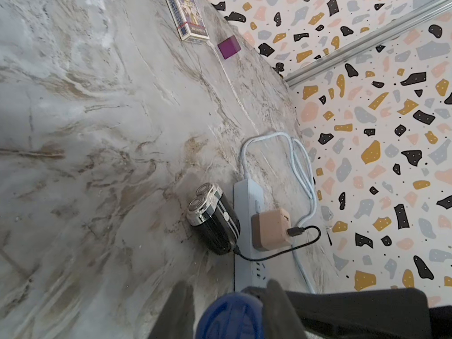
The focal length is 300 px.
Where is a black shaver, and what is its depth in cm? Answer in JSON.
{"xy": [214, 220], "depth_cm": 31.9}
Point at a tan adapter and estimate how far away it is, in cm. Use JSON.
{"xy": [269, 222], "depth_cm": 37.1}
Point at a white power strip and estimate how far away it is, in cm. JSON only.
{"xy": [244, 190], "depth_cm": 41.6}
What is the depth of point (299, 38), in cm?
80.4
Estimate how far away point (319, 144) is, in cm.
85.5
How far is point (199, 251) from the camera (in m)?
0.329
